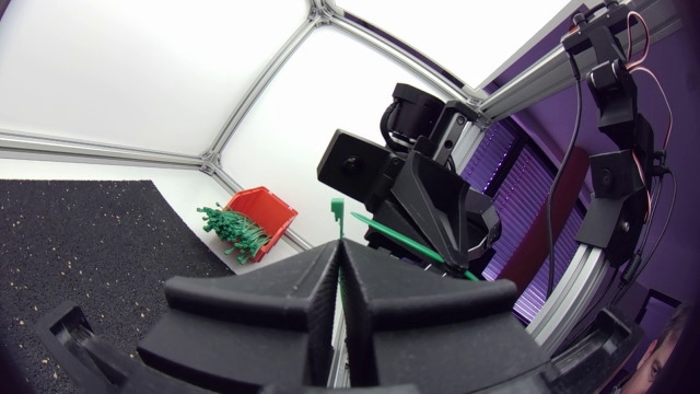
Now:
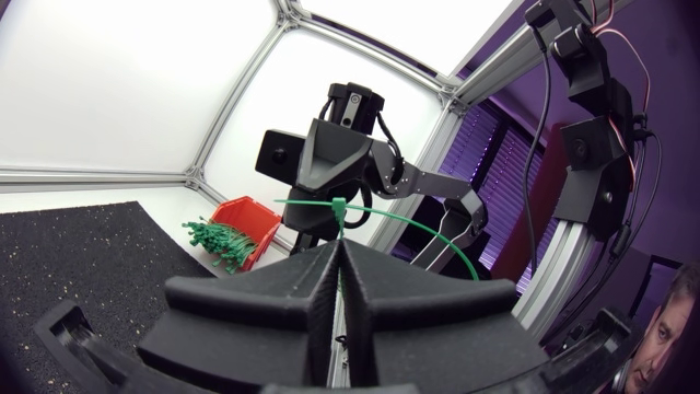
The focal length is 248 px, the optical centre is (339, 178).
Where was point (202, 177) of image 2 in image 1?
[219, 163]
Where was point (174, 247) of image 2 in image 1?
[186, 231]
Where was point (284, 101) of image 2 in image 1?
[310, 95]
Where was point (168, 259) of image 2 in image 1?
[179, 243]
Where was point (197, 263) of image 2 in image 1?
[208, 249]
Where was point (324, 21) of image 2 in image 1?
[356, 20]
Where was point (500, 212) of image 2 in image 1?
[507, 229]
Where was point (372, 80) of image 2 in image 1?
hidden
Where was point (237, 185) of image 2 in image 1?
[255, 175]
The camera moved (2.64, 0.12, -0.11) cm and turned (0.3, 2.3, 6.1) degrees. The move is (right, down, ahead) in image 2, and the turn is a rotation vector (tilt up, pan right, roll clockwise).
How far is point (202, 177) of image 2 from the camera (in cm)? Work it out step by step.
Same point in image 1: (219, 163)
Lens distortion: too large to triangulate
Depth by eye ~ 85.9 cm
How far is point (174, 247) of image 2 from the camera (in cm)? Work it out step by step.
Same point in image 1: (186, 231)
Lens distortion: too large to triangulate
Depth by eye ~ 44.5 cm
